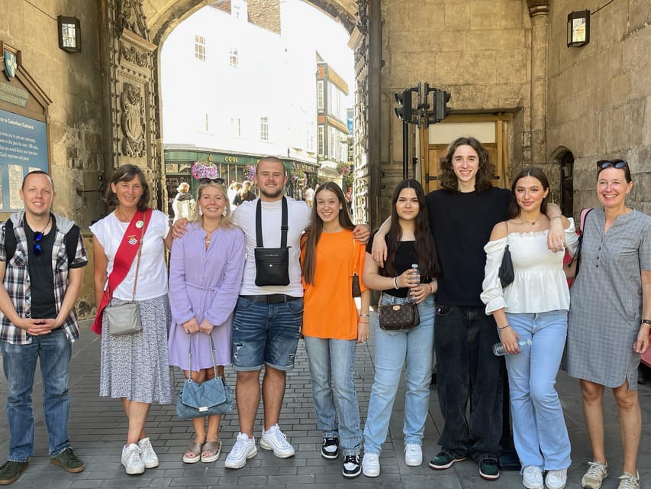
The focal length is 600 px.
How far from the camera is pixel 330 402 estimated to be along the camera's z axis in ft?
13.0

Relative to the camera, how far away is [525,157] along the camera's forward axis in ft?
29.8

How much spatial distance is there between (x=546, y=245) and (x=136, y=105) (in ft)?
29.0

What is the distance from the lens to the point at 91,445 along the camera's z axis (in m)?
4.23

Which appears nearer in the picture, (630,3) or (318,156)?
(630,3)

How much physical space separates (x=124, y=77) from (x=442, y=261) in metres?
8.19

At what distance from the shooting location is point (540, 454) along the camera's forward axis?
3.60 m

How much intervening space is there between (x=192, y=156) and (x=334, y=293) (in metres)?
30.1

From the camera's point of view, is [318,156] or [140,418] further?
[318,156]

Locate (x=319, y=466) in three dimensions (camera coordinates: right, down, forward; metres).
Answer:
(-0.04, 1.42, 3.86)

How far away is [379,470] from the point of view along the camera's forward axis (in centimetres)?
372

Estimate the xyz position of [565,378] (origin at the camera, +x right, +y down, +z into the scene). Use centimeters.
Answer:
(225, 126, 565)

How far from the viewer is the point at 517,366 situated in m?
3.56

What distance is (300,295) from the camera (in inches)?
155

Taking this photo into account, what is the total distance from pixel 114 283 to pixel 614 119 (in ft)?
18.2

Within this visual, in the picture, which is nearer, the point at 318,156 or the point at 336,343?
the point at 336,343

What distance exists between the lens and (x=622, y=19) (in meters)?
6.37

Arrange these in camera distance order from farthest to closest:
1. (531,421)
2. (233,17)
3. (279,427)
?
1. (233,17)
2. (279,427)
3. (531,421)

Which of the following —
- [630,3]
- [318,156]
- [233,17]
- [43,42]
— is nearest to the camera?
[630,3]

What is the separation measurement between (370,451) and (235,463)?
86cm

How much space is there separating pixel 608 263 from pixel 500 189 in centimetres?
75

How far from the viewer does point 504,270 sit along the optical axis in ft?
11.3

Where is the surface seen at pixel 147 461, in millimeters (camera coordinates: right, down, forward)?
(-1142, 1389, 3869)
